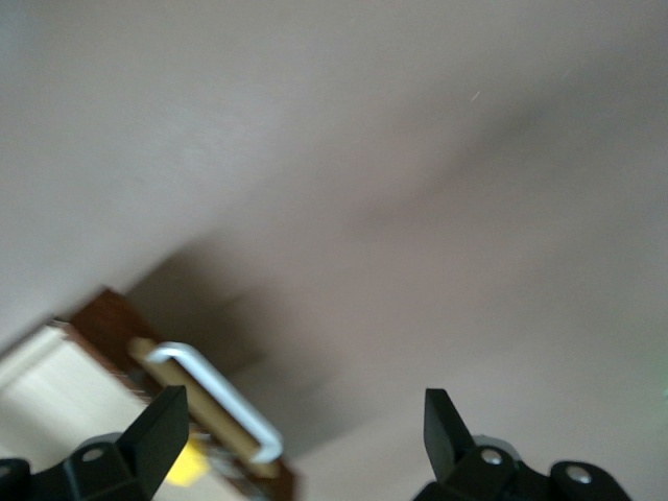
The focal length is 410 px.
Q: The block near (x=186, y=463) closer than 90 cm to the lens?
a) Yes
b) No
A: a)
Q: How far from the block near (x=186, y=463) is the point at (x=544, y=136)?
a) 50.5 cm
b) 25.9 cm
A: a)
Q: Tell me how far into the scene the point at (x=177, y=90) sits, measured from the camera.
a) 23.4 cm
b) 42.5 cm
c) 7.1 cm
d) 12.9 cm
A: b)
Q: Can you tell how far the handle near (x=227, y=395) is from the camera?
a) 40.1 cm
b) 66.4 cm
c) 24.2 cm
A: a)
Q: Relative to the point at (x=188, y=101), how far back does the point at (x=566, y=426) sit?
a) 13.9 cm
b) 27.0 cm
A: a)
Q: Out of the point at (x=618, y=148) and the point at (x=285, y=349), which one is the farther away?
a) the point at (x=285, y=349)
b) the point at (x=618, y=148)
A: a)
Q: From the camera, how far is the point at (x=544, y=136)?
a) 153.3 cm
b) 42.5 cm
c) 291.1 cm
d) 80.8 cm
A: b)
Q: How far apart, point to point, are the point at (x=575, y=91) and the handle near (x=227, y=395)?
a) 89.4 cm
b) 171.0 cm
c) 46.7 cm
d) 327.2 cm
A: c)
